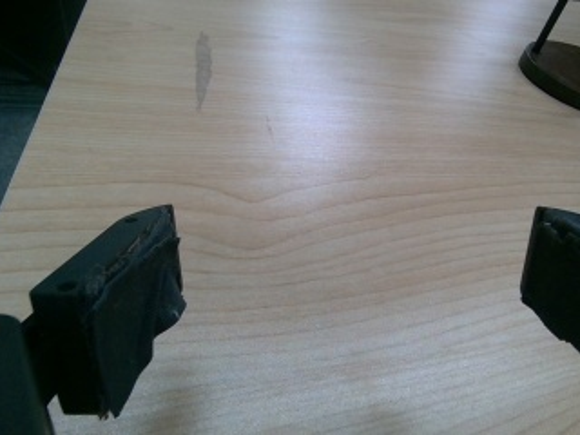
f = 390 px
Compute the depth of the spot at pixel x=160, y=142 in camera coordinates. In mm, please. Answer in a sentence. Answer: It's about 185 millimetres away.
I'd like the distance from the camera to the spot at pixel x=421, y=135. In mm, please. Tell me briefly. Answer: Around 222 millimetres.
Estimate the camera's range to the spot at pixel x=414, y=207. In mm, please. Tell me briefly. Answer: About 179 millimetres.
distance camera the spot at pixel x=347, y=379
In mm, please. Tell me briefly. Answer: Looks like 121 millimetres.
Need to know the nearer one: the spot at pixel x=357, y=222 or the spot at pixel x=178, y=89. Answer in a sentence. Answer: The spot at pixel x=357, y=222 is nearer.
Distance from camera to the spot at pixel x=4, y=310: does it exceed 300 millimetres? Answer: no
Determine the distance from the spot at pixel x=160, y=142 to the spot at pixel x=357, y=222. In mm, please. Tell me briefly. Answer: Around 97 millimetres, point to point.
